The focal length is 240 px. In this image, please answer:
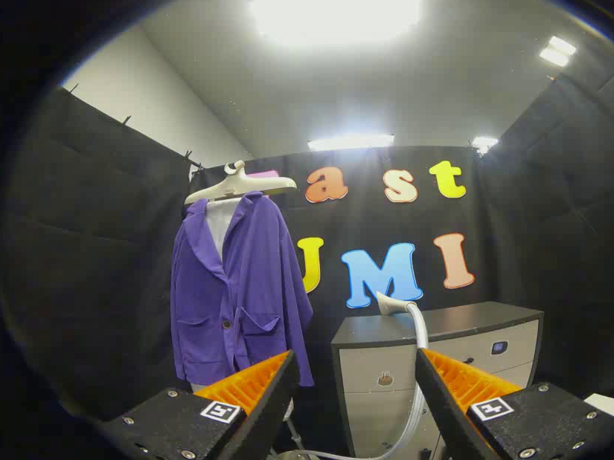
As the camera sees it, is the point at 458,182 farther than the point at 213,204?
Yes

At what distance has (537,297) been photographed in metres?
0.60

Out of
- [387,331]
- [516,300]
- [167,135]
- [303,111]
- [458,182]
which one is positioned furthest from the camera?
[303,111]

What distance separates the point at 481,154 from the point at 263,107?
229.9 centimetres

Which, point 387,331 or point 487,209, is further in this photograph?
point 487,209

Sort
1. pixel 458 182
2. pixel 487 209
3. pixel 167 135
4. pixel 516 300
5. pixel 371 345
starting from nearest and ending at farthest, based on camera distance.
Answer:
pixel 371 345
pixel 516 300
pixel 487 209
pixel 458 182
pixel 167 135

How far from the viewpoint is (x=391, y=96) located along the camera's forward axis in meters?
2.19

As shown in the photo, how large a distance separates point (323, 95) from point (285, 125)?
0.70 metres

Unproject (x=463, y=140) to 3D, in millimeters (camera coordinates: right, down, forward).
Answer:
(2136, -1567, 2757)

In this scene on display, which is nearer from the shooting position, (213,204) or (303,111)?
(213,204)

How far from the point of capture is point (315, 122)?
276.0 centimetres

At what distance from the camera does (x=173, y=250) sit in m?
0.65

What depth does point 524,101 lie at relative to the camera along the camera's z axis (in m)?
1.60

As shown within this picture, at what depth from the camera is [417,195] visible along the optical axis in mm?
1142

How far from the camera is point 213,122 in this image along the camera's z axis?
2.41 metres

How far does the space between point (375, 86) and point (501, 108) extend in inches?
64.01

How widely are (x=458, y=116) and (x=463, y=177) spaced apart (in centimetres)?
200.4

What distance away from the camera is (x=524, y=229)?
72.5cm

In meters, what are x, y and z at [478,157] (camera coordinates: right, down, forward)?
(0.957, -0.520, 1.098)

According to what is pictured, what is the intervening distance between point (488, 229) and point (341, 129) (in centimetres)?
249.8

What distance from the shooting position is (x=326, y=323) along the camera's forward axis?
3.250ft

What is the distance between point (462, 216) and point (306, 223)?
78.6 cm

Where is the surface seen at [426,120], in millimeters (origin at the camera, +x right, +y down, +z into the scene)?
(1381, -1627, 2489)
